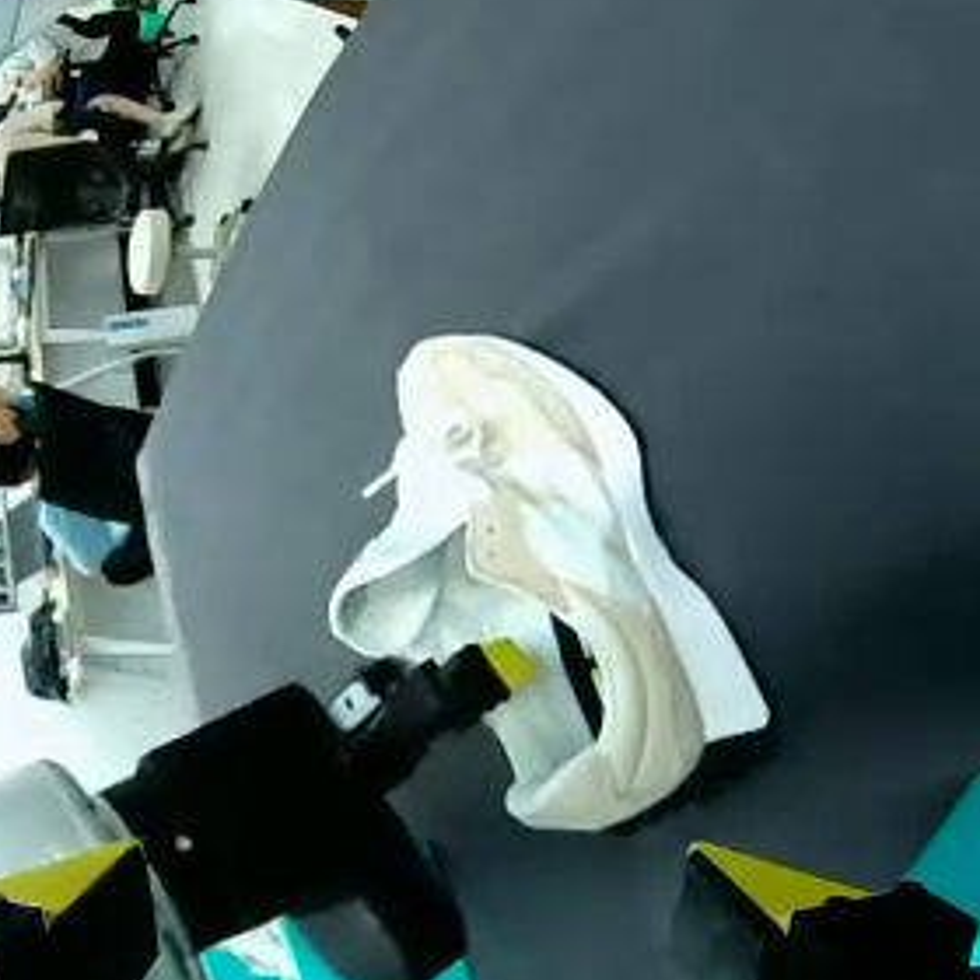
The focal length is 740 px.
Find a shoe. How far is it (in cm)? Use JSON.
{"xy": [519, 533], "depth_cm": 31.4}
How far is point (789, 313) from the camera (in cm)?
27.8
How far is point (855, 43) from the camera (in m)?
0.213
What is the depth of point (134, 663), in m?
3.193
